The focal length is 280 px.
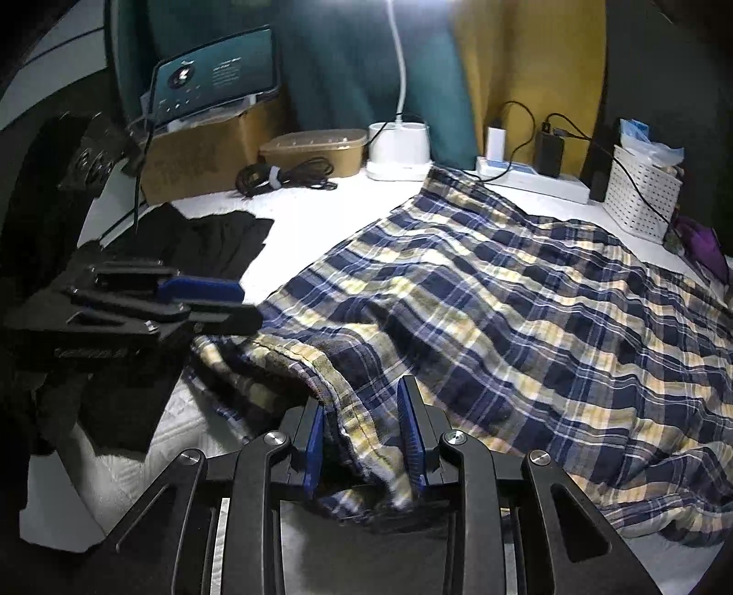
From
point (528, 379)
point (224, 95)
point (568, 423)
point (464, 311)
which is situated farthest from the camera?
point (224, 95)

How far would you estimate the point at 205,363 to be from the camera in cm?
15.5

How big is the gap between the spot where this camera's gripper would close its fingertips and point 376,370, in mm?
11

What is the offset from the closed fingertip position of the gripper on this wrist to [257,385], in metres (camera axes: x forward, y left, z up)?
(0.003, 0.055, 0.000)

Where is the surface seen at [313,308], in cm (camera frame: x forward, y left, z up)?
(18.5, 3.4, 0.3)

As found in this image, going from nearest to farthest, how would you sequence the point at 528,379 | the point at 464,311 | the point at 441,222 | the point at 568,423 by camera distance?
the point at 568,423
the point at 528,379
the point at 464,311
the point at 441,222

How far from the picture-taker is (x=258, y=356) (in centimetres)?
13.2

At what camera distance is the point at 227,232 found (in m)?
0.250

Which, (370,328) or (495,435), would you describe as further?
(370,328)

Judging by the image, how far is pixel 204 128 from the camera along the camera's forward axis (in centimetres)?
30.1

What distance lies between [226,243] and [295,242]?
0.069 metres

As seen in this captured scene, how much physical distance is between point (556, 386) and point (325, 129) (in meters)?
0.504

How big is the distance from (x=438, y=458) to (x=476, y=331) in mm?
84

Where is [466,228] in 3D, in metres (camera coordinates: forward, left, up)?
(0.244, -0.094, 0.079)

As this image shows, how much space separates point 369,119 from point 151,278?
1.338 feet

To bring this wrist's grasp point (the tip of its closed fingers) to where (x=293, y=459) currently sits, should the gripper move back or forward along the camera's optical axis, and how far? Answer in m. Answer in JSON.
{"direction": "back", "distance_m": 0.056}

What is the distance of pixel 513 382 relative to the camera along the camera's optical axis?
0.408ft

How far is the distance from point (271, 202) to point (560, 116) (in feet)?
1.455

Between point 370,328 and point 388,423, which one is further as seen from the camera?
point 370,328

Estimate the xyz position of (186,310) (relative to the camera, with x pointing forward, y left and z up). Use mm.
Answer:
(108, 79, 1)

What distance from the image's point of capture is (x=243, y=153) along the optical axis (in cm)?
34.3

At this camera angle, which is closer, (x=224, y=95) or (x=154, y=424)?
(x=154, y=424)

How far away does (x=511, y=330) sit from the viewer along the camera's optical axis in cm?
15.0

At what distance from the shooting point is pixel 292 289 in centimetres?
19.8

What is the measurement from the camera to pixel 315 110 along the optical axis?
399mm

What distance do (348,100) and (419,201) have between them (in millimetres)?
257

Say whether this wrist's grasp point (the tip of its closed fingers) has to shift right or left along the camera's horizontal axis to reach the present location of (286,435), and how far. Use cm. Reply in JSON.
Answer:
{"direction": "left", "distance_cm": 2.5}
